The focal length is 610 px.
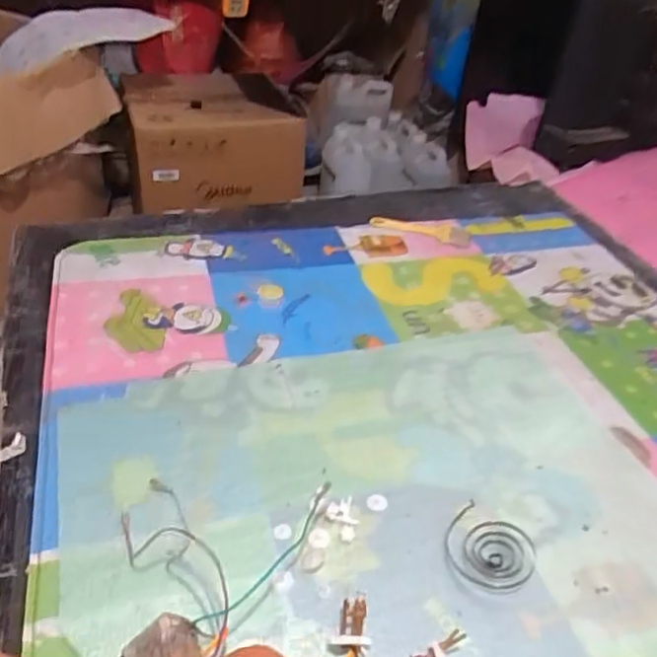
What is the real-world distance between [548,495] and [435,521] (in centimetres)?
12.8

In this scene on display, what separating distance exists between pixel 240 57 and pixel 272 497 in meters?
1.308

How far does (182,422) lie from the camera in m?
0.661

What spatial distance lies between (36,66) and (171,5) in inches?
18.70

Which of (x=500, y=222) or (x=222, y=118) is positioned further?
(x=222, y=118)

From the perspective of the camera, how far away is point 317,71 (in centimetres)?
171.6

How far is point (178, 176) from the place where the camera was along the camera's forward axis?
123.6 centimetres

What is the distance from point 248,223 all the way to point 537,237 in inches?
19.91

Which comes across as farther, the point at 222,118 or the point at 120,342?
the point at 222,118

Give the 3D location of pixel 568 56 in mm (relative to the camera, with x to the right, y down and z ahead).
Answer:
(520, -588, 1312)

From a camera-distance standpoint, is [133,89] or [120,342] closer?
[120,342]

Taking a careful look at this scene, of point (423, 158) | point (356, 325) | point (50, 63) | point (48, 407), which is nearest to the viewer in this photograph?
point (48, 407)

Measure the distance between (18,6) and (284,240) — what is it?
0.697 m

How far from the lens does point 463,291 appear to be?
35.24 inches

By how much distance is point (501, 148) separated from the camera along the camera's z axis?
147.8 centimetres

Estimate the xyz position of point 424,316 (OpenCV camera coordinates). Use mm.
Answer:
(136, -17, 854)

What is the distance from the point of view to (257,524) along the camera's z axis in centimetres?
57.3

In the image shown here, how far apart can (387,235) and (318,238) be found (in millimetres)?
115

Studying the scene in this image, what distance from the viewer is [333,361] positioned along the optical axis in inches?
30.10

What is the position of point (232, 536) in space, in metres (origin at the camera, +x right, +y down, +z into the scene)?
(-0.089, 0.192, 0.560)

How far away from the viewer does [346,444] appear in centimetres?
65.6

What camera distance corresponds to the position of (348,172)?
1.587m

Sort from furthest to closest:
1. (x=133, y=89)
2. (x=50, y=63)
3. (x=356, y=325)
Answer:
(x=133, y=89), (x=50, y=63), (x=356, y=325)
